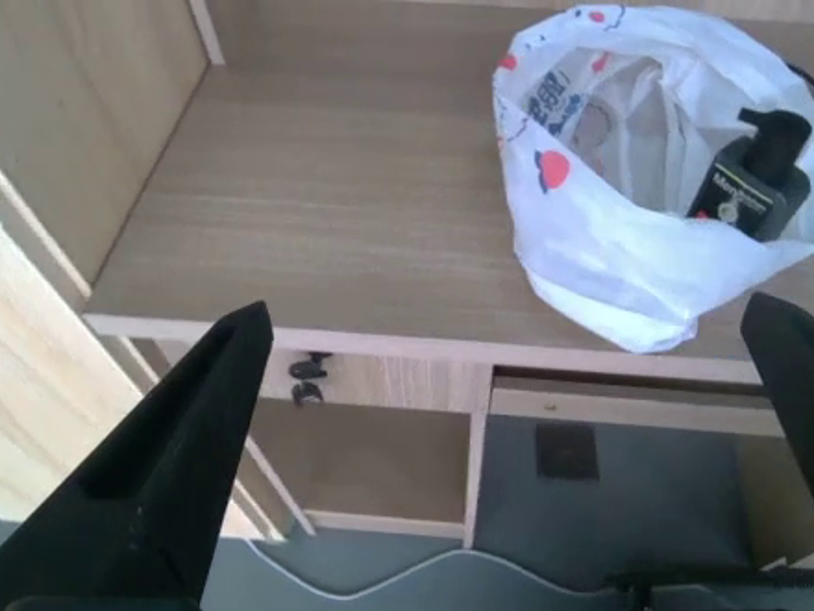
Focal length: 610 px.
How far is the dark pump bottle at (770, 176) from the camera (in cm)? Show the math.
Physical span: about 6.4 cm
Opposite edges: (718, 152), (807, 194)
Span in the image = sqrt((807 - 718)^2 + (194 - 152)^2) = 98 px
Distance from the camera = focal length * physical span / span in the image = 610 * 6.4 / 98 = 39.8 cm
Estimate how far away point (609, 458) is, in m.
1.17
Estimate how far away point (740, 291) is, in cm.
44.2
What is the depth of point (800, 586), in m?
1.04
